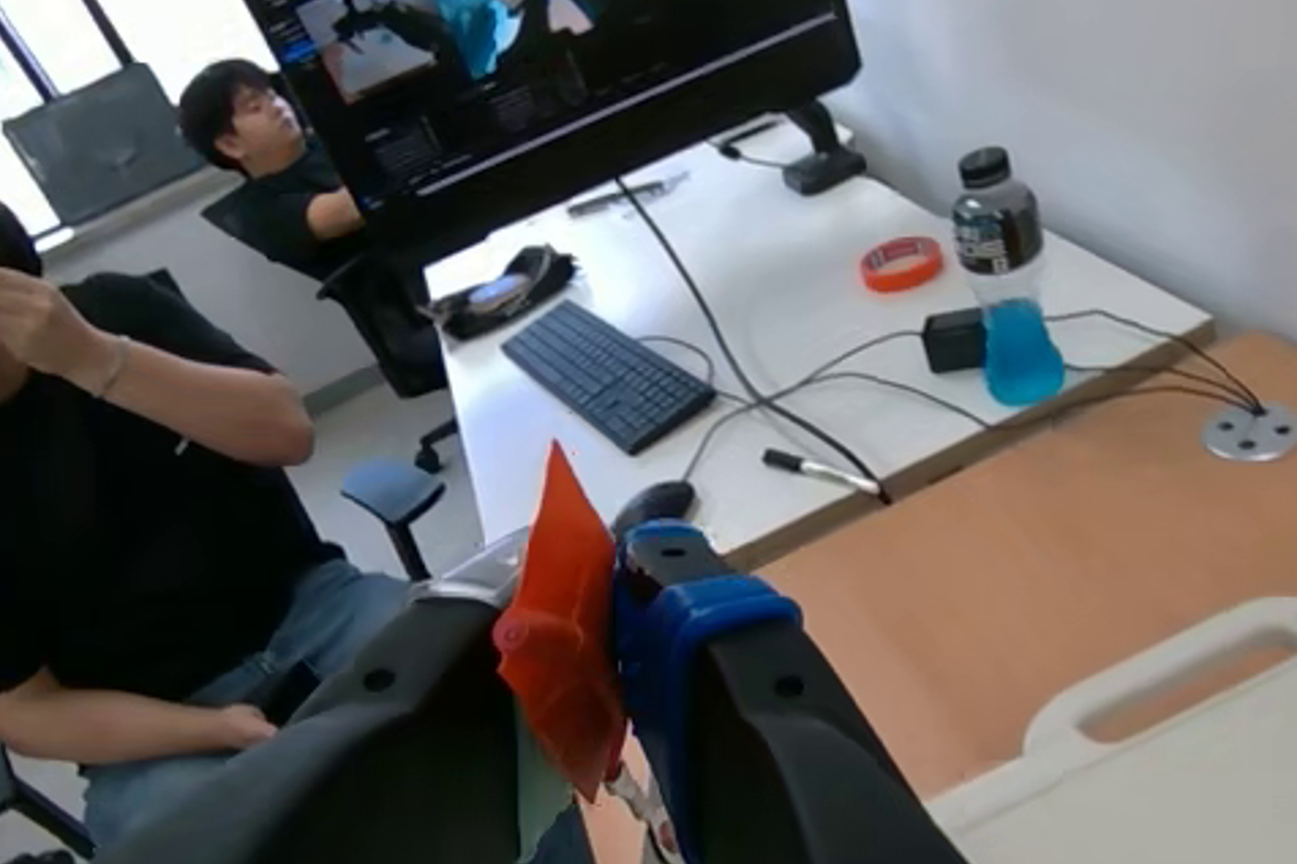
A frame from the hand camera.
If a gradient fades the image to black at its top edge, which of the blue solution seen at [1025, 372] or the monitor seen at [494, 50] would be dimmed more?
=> the monitor
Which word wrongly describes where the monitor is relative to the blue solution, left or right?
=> right
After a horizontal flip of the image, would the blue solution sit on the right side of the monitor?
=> no
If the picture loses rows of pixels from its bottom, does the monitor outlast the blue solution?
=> yes
